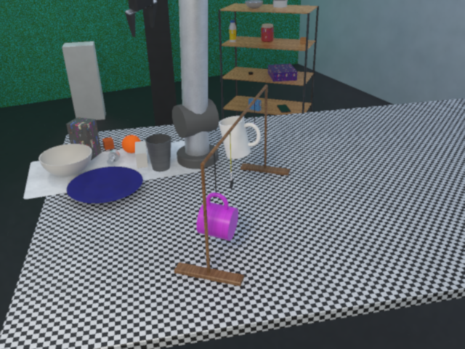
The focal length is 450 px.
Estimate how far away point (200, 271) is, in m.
1.028
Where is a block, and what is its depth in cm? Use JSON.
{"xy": [141, 154], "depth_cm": 149.1}
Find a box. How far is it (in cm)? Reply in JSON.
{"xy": [85, 134], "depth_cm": 152.6}
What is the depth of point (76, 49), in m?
3.885
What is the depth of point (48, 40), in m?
4.490
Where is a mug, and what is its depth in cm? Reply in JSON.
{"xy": [218, 218], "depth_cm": 100.1}
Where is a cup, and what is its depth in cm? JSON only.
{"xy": [159, 151], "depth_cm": 144.1}
